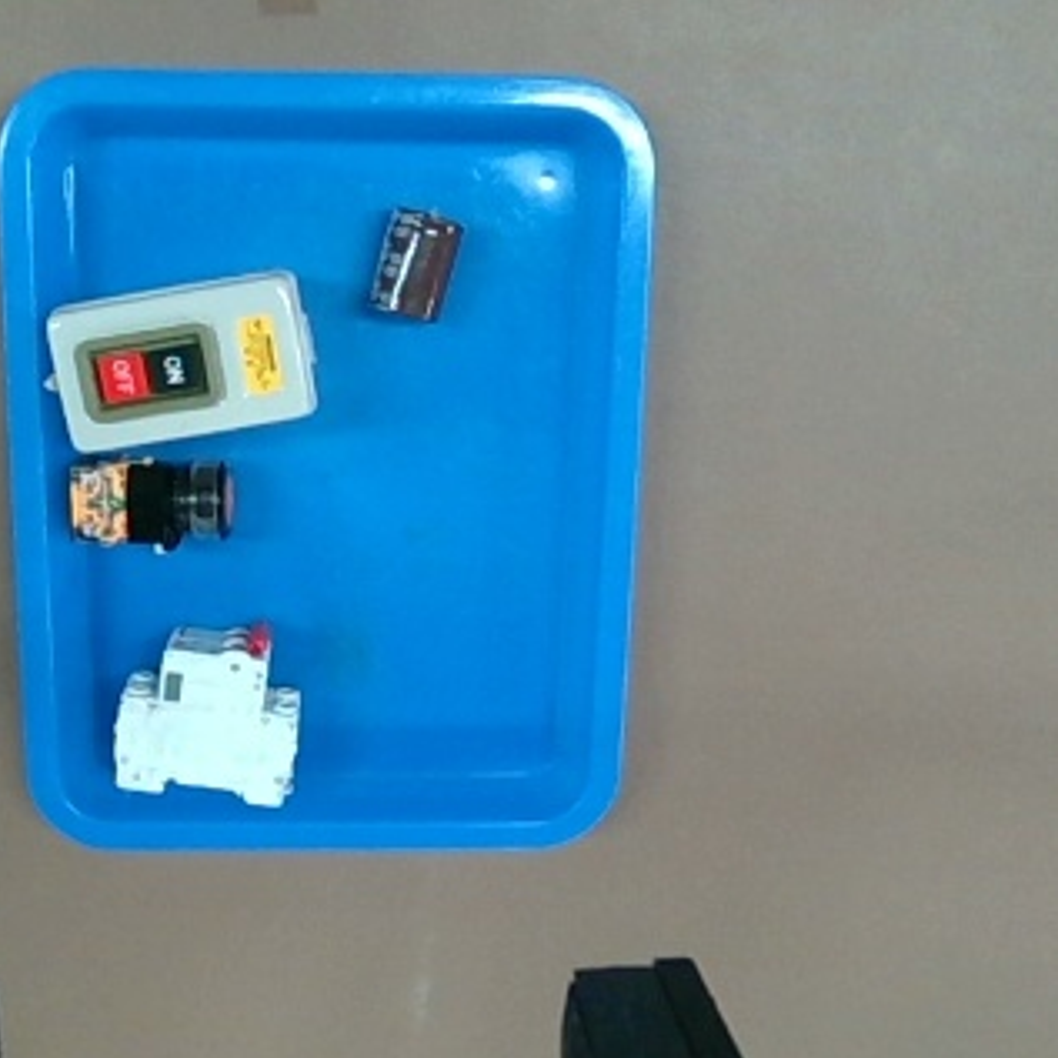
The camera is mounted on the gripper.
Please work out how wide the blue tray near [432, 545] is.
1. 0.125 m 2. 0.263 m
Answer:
2. 0.263 m
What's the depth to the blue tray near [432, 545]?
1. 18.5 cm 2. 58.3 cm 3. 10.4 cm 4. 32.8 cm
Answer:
2. 58.3 cm
